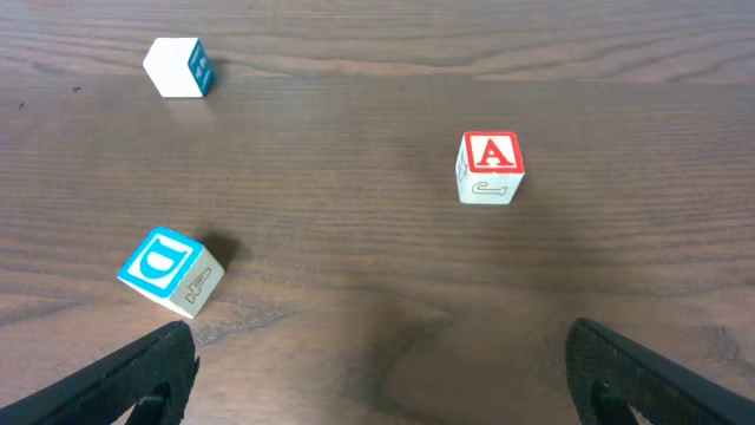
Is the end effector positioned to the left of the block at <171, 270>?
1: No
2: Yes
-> 1
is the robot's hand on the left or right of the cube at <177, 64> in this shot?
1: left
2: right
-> 2
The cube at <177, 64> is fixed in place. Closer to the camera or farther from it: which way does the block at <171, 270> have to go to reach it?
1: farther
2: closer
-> 1
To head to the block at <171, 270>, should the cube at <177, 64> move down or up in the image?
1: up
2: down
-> 2
